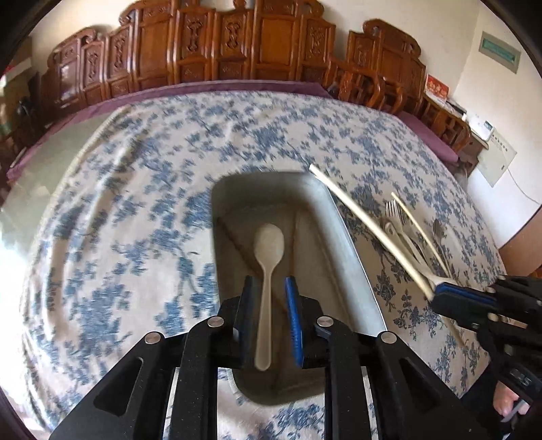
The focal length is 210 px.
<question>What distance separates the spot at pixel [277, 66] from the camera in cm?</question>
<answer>92.0</answer>
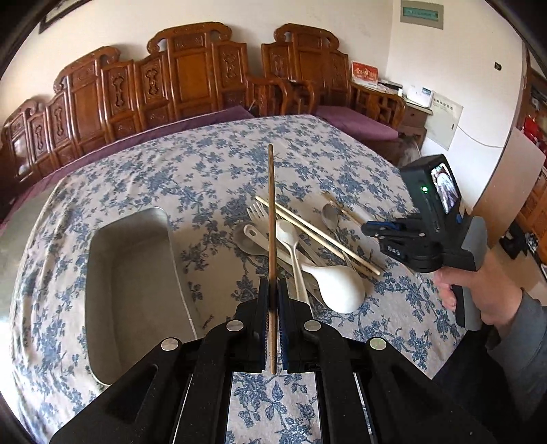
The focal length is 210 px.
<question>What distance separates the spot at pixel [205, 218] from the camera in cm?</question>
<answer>31.2</answer>
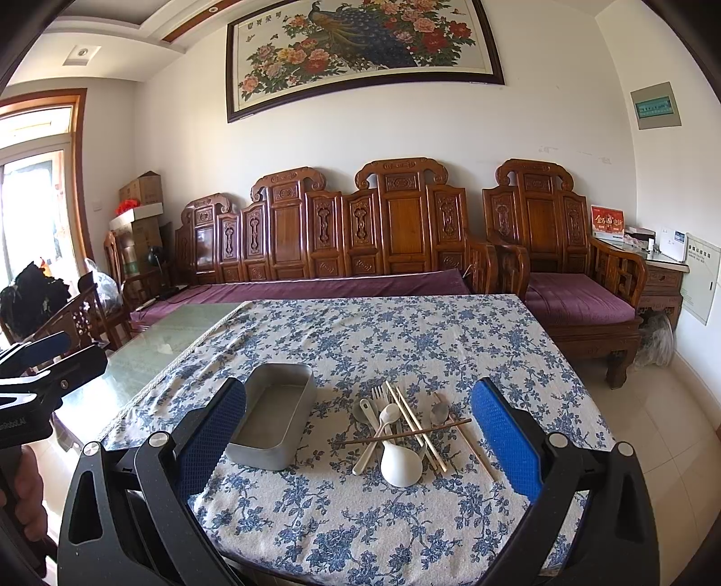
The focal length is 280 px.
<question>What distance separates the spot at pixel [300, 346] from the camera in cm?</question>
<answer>67.8</answer>
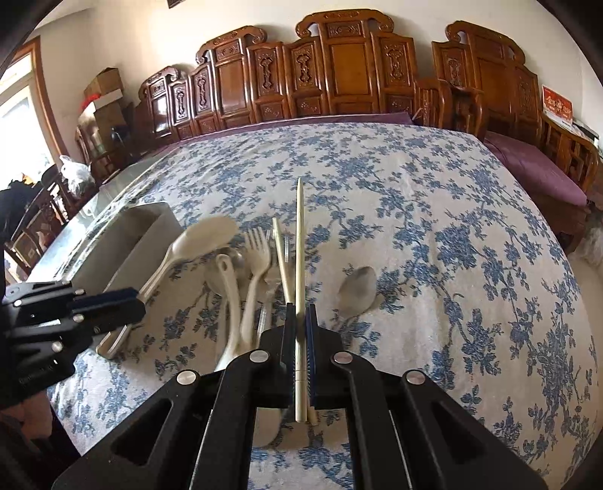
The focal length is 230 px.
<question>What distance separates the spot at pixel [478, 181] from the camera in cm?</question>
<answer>28.2</answer>
